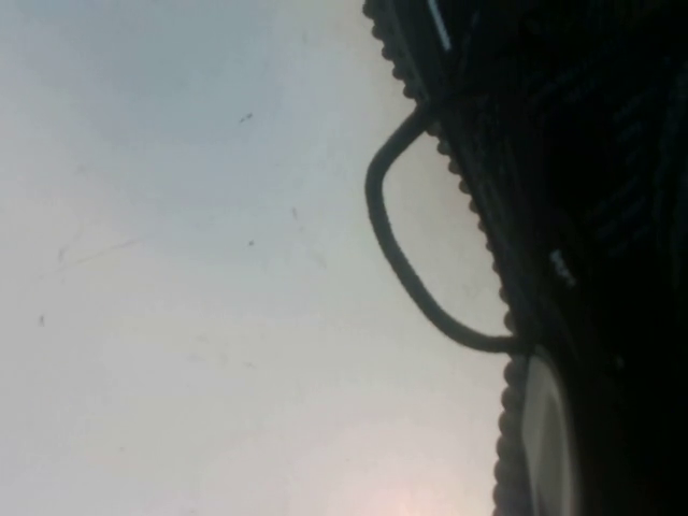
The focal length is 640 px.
What's the distance from my viewpoint to pixel (385, 247)? 30.4 centimeters
What's the distance from my viewpoint to pixel (240, 254)? 28.3 centimeters
What's the distance from my viewpoint to pixel (369, 357)? 30.4 centimeters
What's the distance from my viewpoint to pixel (100, 169)? 26.4 centimeters
What's the distance from my viewpoint to pixel (96, 373)? 26.7 centimeters
